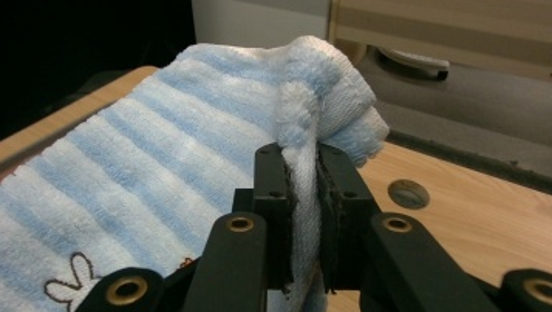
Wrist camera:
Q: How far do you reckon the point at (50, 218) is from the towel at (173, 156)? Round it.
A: 5 cm
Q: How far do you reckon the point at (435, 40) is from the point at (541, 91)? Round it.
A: 84 cm
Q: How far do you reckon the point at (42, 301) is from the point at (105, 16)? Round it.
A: 162 cm
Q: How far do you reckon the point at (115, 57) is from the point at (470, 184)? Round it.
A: 158 cm
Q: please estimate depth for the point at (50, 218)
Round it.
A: 12 cm
